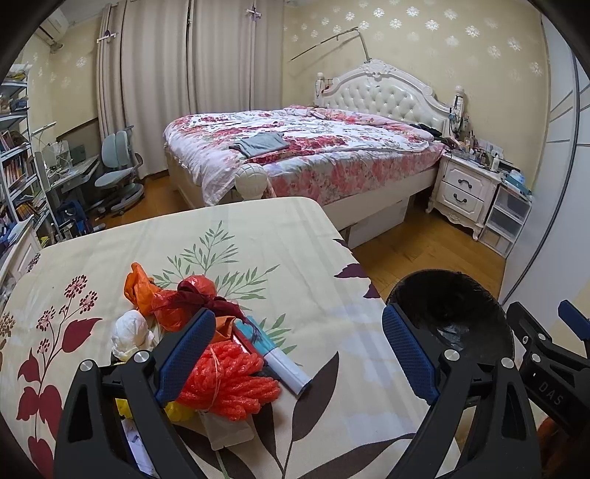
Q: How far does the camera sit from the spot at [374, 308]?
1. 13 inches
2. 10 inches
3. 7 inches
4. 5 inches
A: 2. 10 inches
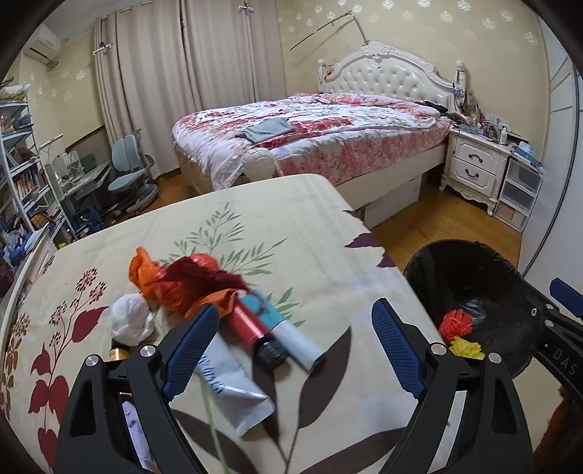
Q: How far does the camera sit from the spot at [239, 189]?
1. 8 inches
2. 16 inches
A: 2. 16 inches
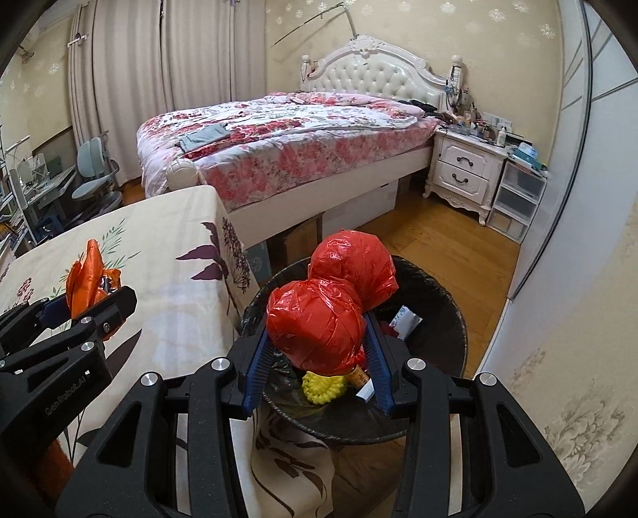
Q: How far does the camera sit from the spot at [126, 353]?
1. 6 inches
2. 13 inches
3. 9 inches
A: 1. 6 inches
